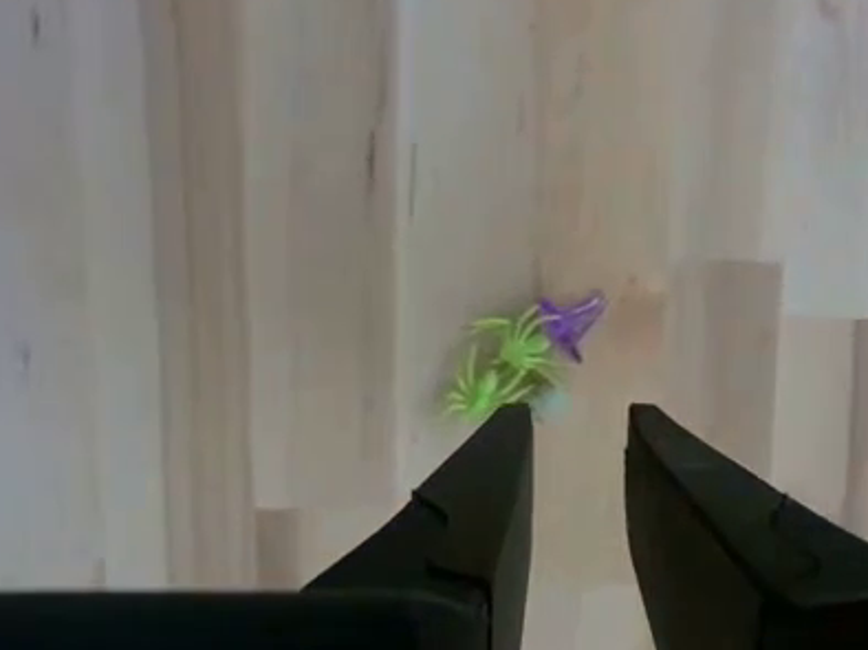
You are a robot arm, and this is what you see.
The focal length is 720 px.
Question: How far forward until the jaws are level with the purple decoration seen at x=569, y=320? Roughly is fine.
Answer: Approximately 13 centimeters.

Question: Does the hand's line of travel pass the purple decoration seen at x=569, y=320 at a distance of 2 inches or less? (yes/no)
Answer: Yes

